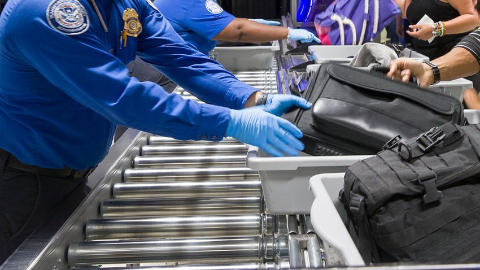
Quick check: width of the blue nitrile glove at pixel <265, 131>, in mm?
Approximately 84 mm
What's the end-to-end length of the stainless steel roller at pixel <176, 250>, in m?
Approximately 0.497 m
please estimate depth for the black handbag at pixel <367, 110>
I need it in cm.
Approximately 124.7 cm
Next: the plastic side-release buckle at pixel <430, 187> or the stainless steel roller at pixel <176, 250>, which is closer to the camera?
The plastic side-release buckle
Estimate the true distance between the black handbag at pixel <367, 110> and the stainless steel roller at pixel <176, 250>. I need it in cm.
Approximately 54.2 cm
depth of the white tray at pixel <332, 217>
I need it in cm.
Approximately 96.2 cm
